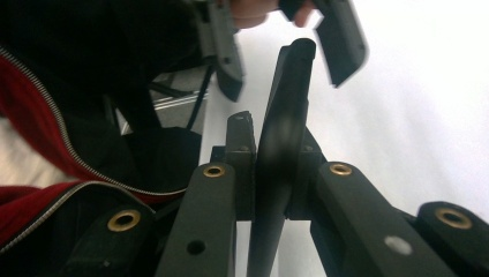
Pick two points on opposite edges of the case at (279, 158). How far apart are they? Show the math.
Physical size ≈ 1.2 cm
Endpoints: (258, 153), (297, 162)
Size in pixels = sqrt((297 - 258)^2 + (162 - 153)^2) = 40 px
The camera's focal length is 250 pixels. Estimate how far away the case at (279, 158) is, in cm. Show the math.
Distance from the camera = focal length * physical size / size in pixels = 250 * 1.2 / 40 = 7.5 cm
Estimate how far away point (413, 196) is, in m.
0.214
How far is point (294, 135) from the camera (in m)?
0.076
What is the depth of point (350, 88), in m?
0.306
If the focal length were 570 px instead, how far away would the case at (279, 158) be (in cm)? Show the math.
Distance from the camera = focal length * physical size / size in pixels = 570 * 1.2 / 40 = 17.1 cm
